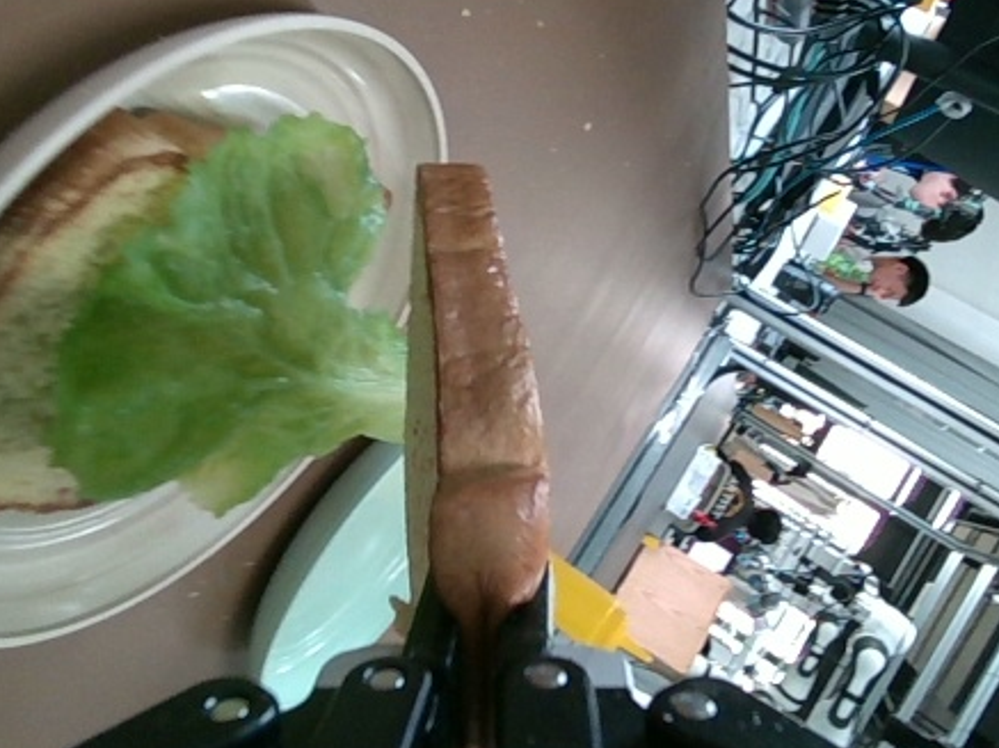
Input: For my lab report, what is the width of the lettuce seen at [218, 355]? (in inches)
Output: 3.0 in.
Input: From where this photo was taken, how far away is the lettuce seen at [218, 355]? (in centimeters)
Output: 23.4 cm.
